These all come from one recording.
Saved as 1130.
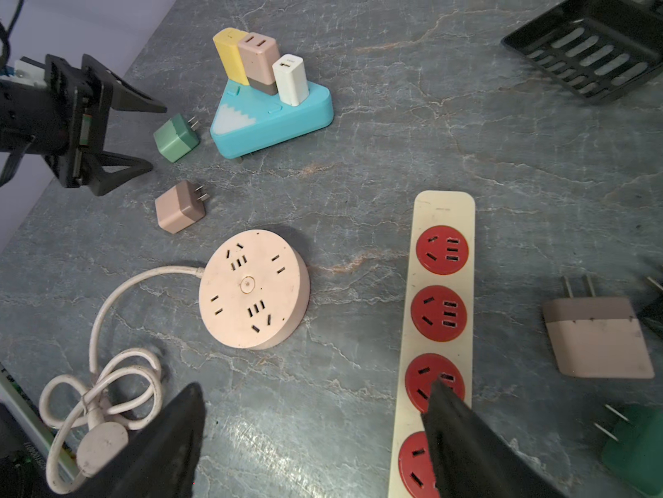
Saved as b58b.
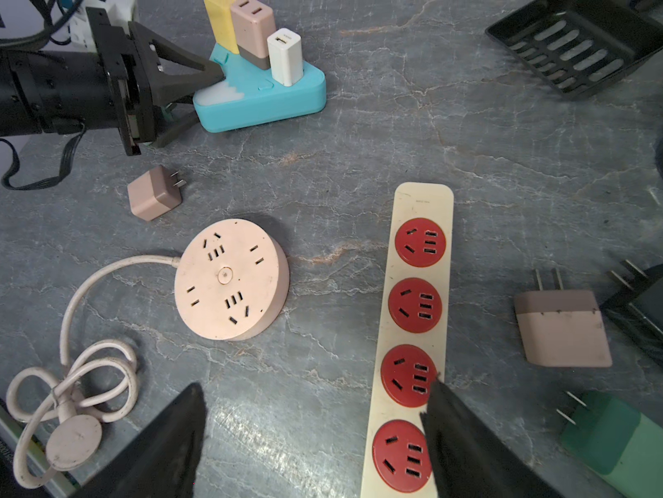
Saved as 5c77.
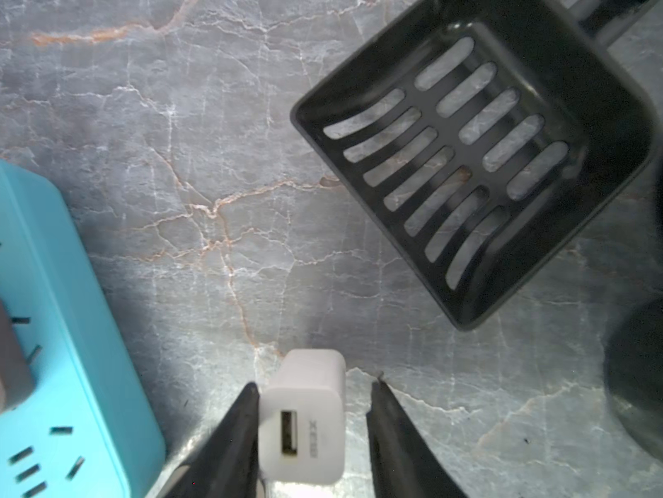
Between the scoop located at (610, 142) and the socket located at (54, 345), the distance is 23.1cm.
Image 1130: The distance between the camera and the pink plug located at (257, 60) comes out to 27.1cm.
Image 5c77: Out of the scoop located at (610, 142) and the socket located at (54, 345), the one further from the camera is the scoop.
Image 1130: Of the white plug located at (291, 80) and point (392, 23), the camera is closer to the white plug located at (291, 80).
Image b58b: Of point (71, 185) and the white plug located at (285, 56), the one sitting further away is point (71, 185).
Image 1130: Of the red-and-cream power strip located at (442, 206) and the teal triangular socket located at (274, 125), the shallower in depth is the red-and-cream power strip.
